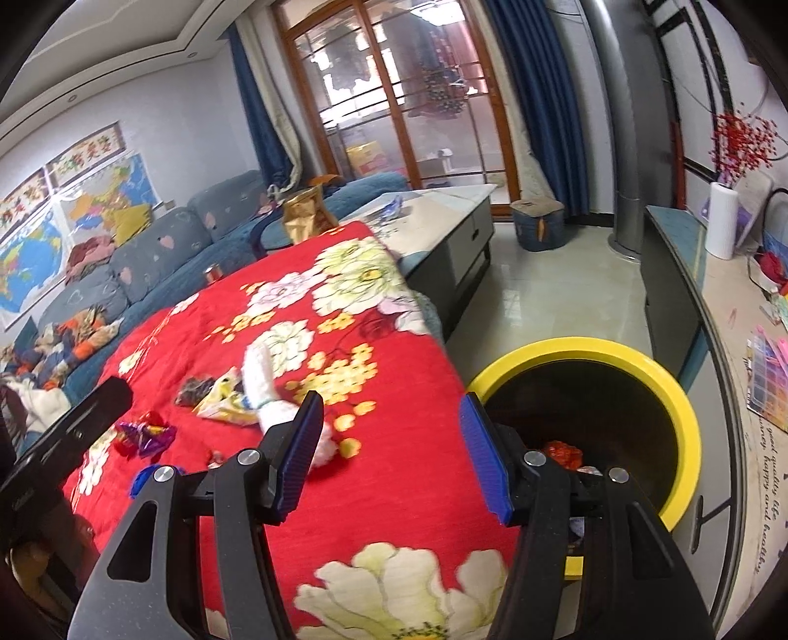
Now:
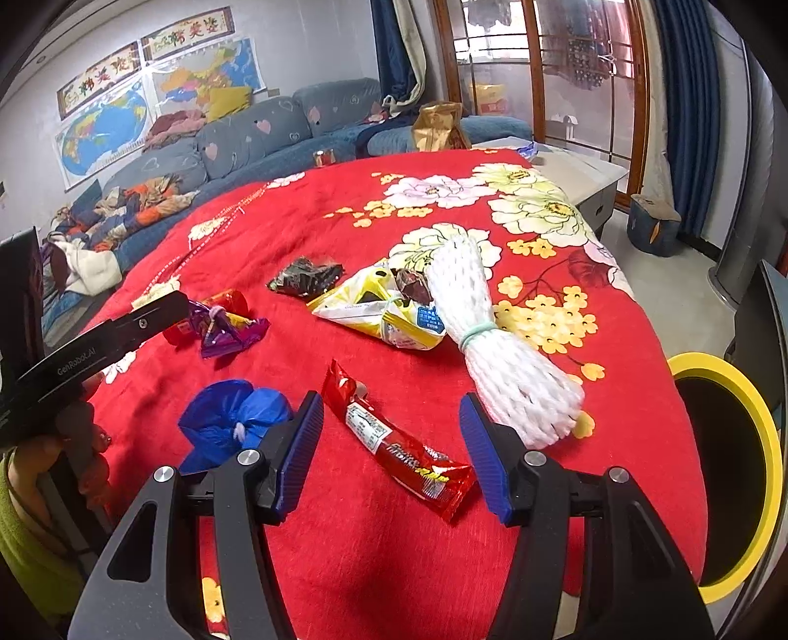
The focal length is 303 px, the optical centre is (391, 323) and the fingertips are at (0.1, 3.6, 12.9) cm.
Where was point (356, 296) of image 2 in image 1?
[218, 398]
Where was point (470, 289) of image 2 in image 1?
[259, 378]
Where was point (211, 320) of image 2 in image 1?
[140, 433]
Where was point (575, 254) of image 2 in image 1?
[369, 315]
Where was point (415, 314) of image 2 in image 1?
[241, 402]
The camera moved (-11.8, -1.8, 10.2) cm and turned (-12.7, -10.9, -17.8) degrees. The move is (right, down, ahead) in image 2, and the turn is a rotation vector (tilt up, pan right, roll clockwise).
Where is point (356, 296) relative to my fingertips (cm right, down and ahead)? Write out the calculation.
In image 1: (218, 398)
Lens distortion: too large to triangulate
Depth by eye ≈ 23.6 cm
Right of the camera = (x - centre x) * depth / focal length = (356 - 391) * 23.6 / 303 = -2.7 cm
Down from the camera = (y - centre y) * depth / focal length = (296 - 323) * 23.6 / 303 = -2.1 cm
From the fingertips = (right, down, depth) - fingertips = (-2.7, -2.1, 23.6) - (0.1, 3.6, 12.9) = (-2.8, -5.7, 10.7) cm
Would the fingertips close on that exact spot? no
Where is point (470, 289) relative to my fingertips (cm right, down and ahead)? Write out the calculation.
In image 1: (259, 378)
Lens distortion: too large to triangulate
Depth by eye ≈ 16.7 cm
Right of the camera ≈ 4.5 cm
Down from the camera ≈ -2.0 cm
From the fingertips = (right, down, depth) - fingertips = (4.5, -2.0, 16.7) - (0.1, 3.6, 12.9) = (4.4, -5.6, 3.8) cm
Would the fingertips close on that exact spot? no
